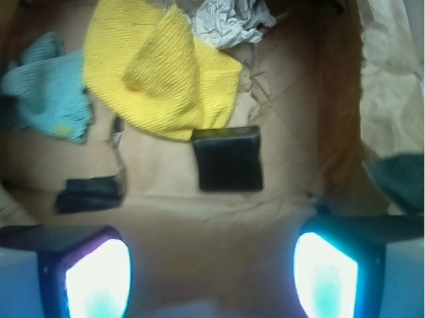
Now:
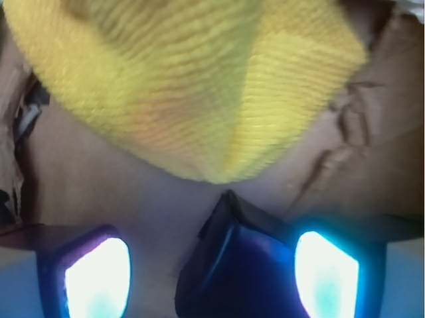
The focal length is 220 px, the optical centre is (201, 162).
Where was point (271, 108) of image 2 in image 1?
[213, 98]
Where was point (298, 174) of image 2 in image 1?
[242, 124]
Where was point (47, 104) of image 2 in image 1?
[123, 130]
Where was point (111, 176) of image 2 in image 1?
[160, 153]
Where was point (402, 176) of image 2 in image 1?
[295, 108]
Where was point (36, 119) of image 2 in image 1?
[120, 138]
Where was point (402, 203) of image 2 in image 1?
[303, 120]
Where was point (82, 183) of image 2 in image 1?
[148, 161]
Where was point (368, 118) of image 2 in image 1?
[264, 89]
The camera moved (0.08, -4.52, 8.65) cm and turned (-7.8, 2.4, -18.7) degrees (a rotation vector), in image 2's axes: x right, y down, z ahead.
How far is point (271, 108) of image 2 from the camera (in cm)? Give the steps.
Match in image 1: (213, 98)
Lens distortion: small
Corrected for the turn = (213, 98) rotated by (7.8, -2.4, 18.7) degrees = (230, 71)
Parallax in x = 230 - 271 = -41 px
Pixels from centre = 230 - 201 = 29 px
Depth = (focal length * move right - pixels from centre * move ahead) / parallax = (220 * 0.08 - 29 * 8.65) / (-41) = (17.6 - 250.85) / (-41) = -233.25 / (-41) = 5.7 cm
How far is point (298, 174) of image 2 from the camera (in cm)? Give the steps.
Match in image 1: (242, 124)
Lens distortion: small
Corrected for the turn = (242, 124) rotated by (7.8, -2.4, 18.7) degrees = (249, 107)
Parallax in y = 107 - 174 = -67 px
Pixels from centre = 107 - 162 = -55 px
Depth = (focal length * move down - pixels from centre * move ahead) / parallax = (220 * (-4.52) - (-55) * 8.65) / (-67) = (-994.4 - (-475.75)) / (-67) = -518.65 / (-67) = 7.7 cm
